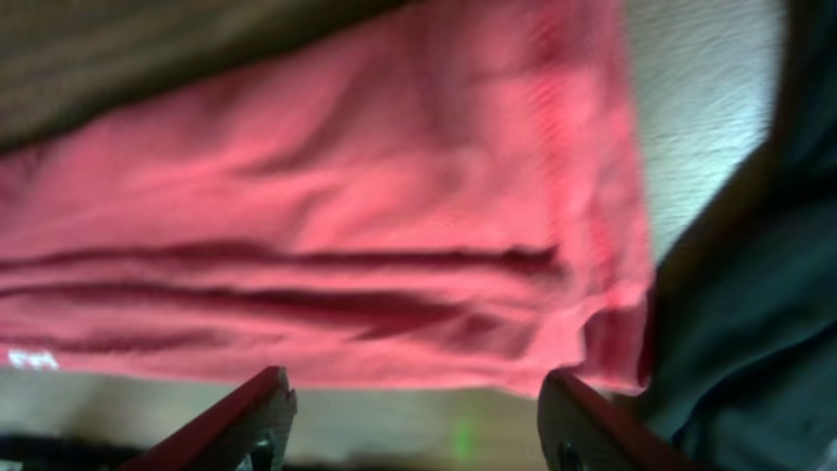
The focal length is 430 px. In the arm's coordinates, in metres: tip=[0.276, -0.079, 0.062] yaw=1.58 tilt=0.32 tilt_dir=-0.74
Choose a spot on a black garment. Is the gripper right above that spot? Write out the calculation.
Black garment: at (739, 401)
Where the gripper would land: (453, 237)
Gap right in the picture ≈ 0.108 m
Gap up in the picture ≈ -0.056 m
Picture right, in the arm's axes = (cos(yaw), sin(yaw)) = (cos(1.58), sin(1.58)) = (-0.009, 1.000)
Picture up, in the arm's axes = (-sin(yaw), cos(yaw)) = (-1.000, -0.009)
Move = gap right × picture right + gap up × picture up = 0.108 × (-0.009, 1.000) + (-0.056) × (-1.000, -0.009) = (0.055, 0.109) m
New position = tip + move = (0.276, -0.079) + (0.055, 0.109) = (0.331, 0.030) m
Length of the move = √(0.055² + 0.109²) = 0.122 m
Lined up (within 0.02 m)? 0.122 ≥ 0.02, so no
